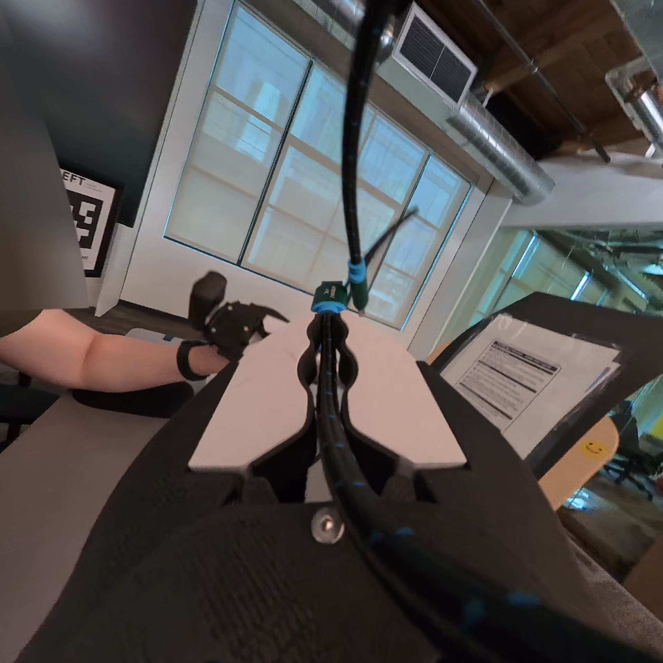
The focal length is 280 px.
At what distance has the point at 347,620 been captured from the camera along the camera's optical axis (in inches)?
1.57

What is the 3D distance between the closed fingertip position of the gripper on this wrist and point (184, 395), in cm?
53.4

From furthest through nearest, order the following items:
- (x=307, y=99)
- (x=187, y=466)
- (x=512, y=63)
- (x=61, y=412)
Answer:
(x=307, y=99)
(x=512, y=63)
(x=61, y=412)
(x=187, y=466)

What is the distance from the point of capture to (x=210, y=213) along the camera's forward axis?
2.705 m

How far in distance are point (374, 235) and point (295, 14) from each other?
1984 mm

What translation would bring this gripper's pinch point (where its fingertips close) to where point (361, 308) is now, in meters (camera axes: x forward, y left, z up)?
(0.016, -0.018, 0.006)

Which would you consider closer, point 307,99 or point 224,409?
point 224,409

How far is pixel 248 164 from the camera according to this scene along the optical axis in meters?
2.684

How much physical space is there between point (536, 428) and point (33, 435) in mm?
711

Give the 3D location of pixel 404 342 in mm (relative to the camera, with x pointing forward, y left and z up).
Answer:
(3863, -1009, -151)

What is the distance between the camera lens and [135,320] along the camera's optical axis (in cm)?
248.3

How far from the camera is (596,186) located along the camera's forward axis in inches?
100.58

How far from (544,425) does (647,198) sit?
10.068 feet

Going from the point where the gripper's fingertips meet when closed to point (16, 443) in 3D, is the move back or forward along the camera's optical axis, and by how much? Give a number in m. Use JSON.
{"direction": "forward", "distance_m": 0.216}

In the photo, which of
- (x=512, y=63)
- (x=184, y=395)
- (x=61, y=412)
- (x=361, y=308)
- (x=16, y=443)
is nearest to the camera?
(x=361, y=308)

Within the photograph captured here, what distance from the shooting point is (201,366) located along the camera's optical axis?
1.450ft

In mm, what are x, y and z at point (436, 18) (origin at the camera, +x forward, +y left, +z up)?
(2399, -910, 2700)

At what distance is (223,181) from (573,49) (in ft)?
9.368

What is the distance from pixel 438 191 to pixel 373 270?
1245 millimetres

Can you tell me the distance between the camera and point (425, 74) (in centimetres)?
205.1

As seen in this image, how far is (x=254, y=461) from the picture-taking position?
6.5 centimetres

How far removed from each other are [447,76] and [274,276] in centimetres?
223.9

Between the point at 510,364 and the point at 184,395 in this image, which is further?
the point at 184,395

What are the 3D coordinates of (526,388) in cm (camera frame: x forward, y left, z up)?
(45.5, -31.8, -9.3)

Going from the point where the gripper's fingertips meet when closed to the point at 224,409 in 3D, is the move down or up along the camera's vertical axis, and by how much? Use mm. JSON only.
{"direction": "down", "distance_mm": 29}

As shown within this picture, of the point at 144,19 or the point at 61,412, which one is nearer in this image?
the point at 61,412

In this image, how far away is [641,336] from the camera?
417 mm
